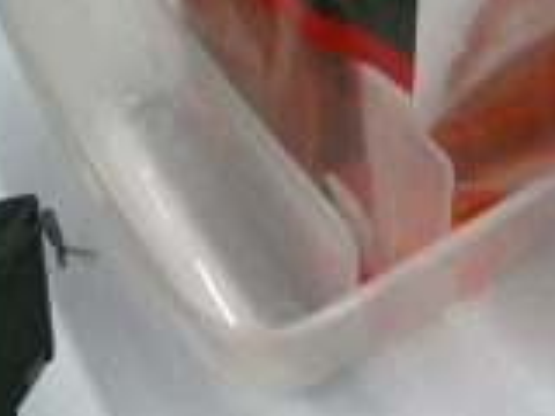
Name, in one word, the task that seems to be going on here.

Packing

Pixel (456, 43) and pixel (369, 275): which is further from the camera?

pixel (456, 43)

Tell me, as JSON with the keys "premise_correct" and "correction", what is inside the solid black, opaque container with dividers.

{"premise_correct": false, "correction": "The container with dividers is not black and opaque; it is translucent plastic, and it holds packets with red, dark and orange-brown areas."}

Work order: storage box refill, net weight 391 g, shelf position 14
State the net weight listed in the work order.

The net weight listed is 391 g.

Which one is more distant from the lens: the bin at (258, 296) or pixel (119, 161)?

pixel (119, 161)

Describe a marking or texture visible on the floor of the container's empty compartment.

The floor of the empty compartment has faint round marks and bright streaks of reflected light.

